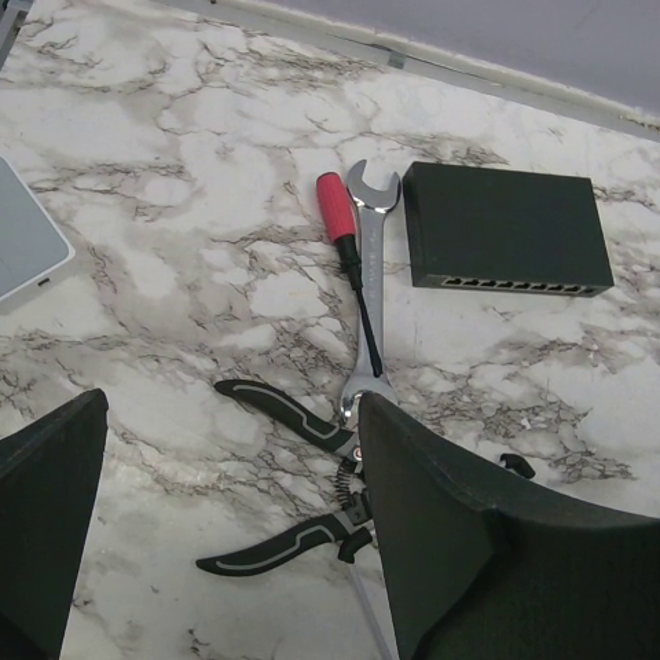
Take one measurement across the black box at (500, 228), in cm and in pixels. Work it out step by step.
Physical span ≈ 16.1 cm
Opposite edges: (407, 223), (602, 235)
Apparent span = √((602 − 407)² + (235 − 223)²) = 195 px
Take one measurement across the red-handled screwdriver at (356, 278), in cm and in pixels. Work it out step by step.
Physical span ≈ 16.2 cm
Opposite edges: (326, 173), (383, 371)
Apparent span = √((383 − 326)² + (371 − 173)²) = 206 px
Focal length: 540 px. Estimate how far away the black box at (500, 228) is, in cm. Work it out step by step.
Distance from the camera = focal length × physical span / apparent span = 540 × 16.1 / 195 = 44.6 cm
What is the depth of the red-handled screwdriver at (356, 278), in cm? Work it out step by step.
Distance from the camera = focal length × physical span / apparent span = 540 × 16.2 / 206 = 42.5 cm
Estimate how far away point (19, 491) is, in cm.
9.4
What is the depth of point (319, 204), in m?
0.43
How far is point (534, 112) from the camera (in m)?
0.50
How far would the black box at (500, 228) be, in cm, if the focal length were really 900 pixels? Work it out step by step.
Distance from the camera = focal length × physical span / apparent span = 900 × 16.1 / 195 = 74.3 cm
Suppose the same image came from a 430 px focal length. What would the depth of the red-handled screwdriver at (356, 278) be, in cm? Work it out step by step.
Distance from the camera = focal length × physical span / apparent span = 430 × 16.2 / 206 = 33.8 cm
